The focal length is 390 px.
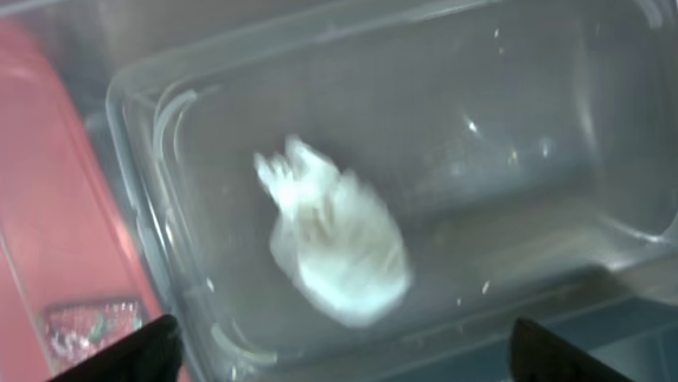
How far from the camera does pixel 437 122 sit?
0.650 feet

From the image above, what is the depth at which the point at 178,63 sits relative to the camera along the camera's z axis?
184 millimetres

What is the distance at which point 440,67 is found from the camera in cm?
19.4

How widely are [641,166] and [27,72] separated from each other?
0.319 metres

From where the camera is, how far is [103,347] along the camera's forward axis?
195mm

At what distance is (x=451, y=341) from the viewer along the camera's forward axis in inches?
8.24

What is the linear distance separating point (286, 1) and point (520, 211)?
0.161m

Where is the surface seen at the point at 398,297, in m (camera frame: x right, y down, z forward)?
(0.032, 0.057, 0.207)

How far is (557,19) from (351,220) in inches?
5.79

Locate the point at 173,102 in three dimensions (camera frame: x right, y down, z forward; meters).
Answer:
(-0.081, -0.043, 0.190)

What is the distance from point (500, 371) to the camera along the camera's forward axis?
210 millimetres

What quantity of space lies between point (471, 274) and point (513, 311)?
0.033 meters

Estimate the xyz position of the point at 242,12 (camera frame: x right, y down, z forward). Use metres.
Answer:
(-0.046, -0.085, 0.184)

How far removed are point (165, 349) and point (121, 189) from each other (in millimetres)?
124

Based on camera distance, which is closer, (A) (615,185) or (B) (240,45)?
(B) (240,45)

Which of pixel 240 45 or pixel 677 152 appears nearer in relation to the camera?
pixel 240 45

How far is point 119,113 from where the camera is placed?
185mm

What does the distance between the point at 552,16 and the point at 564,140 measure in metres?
0.064

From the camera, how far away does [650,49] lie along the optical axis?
0.198 metres

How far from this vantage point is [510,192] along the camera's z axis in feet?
0.672
